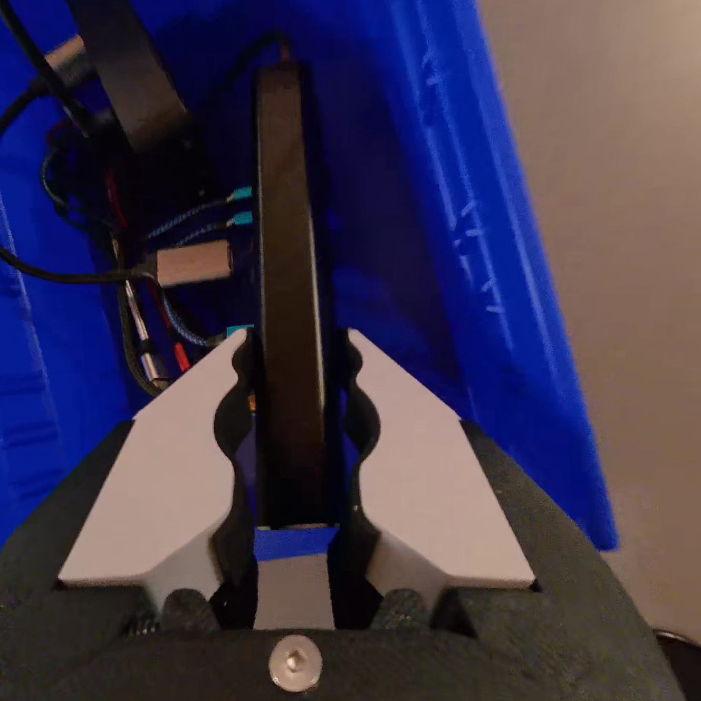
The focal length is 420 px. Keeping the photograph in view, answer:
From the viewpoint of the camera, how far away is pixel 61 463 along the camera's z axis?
0.601ft

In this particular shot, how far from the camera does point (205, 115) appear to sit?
227mm

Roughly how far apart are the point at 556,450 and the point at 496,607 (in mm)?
67

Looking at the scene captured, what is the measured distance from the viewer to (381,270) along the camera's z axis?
0.703ft

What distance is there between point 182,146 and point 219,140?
6.6cm

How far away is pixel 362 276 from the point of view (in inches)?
8.49

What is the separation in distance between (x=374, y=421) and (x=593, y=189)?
0.542 feet

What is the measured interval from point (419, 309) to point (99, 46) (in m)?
0.174

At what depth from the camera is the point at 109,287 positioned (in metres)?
0.236

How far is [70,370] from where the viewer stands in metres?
0.201

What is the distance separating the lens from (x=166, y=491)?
0.072 metres

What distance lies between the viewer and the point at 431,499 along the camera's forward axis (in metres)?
0.076

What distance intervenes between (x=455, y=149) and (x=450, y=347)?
0.095 m

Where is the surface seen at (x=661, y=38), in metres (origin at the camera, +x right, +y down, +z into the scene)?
(0.122, -0.124, 0.197)

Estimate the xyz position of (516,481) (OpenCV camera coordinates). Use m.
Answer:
(0.030, 0.025, 0.083)

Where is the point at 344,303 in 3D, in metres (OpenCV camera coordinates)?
(-0.005, -0.023, 0.217)

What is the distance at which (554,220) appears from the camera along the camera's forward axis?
20.3cm
